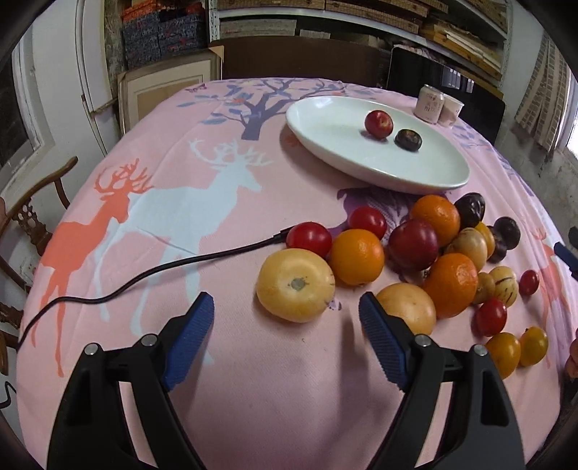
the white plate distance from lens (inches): 11.3
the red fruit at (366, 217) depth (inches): 6.2
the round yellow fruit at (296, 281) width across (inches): 1.7
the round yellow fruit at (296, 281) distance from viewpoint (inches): 4.5
